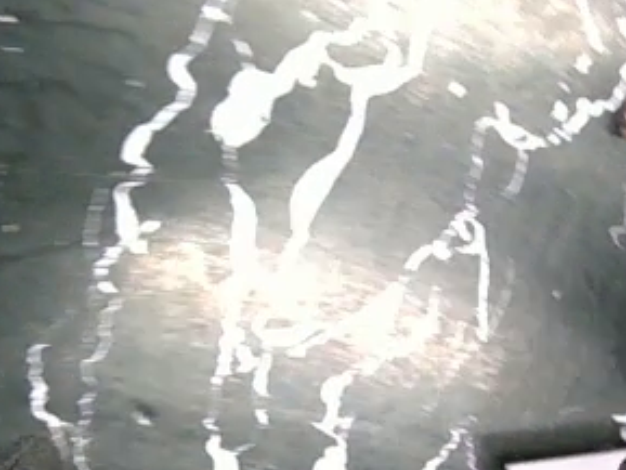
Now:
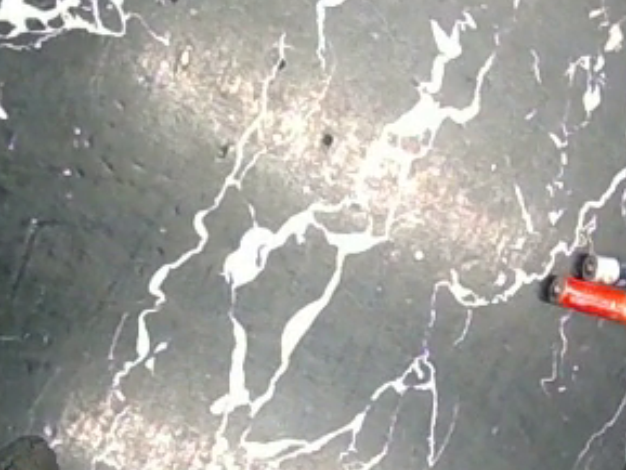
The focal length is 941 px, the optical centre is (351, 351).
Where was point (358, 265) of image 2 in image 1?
[382, 108]
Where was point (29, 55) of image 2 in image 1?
out of view
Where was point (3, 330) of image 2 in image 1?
out of view
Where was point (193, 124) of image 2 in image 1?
out of view
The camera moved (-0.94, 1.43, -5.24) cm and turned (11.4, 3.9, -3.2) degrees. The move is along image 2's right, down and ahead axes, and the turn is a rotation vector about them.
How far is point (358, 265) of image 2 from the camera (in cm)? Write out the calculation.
Same point in image 1: (382, 108)
Lens distortion: small
Without the rotation = (382, 108) rotated by (-11.4, -3.9, 3.2) degrees = (326, 301)
Shift in y = 301 - 265 = 36 px
Pixels from centre = 301 - 351 = -50 px
Depth = (focal length * move down - pixels from centre * move ahead) / shift = (941 * 1.43 - (-50) * (-5.24)) / 36 = (1345.63 - 262) / 36 = 1083.63 / 36 = 30.1 cm
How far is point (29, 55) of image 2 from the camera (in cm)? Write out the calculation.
Same point in image 1: out of view, so can't triangulate
Depth by eye ~ 27.1 cm
